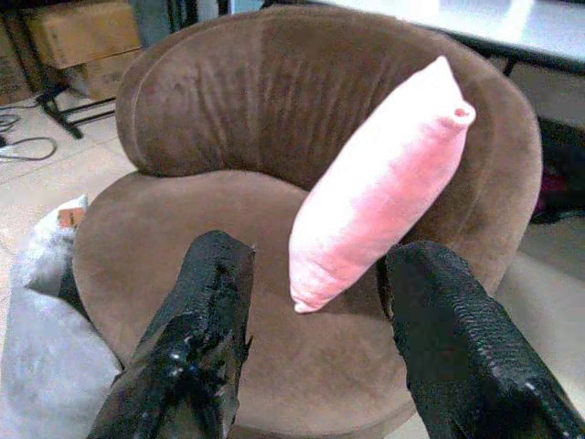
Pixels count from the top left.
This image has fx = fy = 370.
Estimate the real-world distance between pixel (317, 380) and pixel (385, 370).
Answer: 105 mm
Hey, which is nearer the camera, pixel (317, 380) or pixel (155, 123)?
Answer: Pixel (317, 380)
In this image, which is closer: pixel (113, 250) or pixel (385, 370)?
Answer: Pixel (385, 370)
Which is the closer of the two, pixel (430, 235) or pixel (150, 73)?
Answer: Pixel (430, 235)
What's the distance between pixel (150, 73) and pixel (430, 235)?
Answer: 652 mm
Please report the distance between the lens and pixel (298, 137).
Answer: 831 mm
